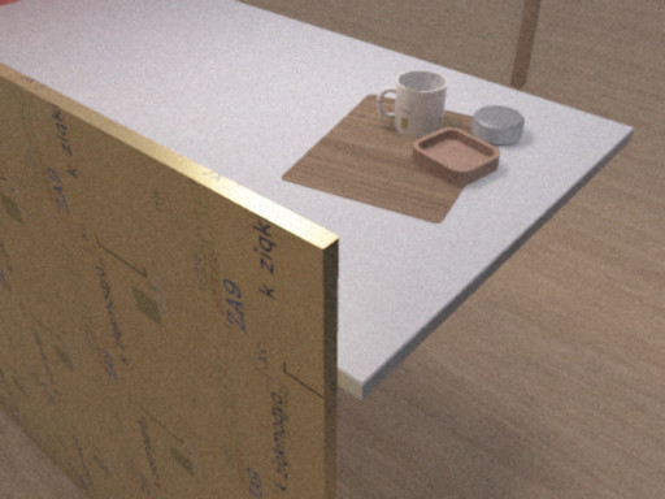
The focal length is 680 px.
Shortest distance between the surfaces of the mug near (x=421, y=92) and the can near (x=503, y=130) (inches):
2
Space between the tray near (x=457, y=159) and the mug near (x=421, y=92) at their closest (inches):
1
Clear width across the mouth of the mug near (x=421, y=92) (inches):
3
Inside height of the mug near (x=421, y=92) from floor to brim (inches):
3
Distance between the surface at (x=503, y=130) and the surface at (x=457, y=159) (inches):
4
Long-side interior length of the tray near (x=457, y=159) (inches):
4
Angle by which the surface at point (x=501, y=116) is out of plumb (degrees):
90
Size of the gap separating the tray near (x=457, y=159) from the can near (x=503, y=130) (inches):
1
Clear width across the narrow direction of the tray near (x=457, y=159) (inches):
3
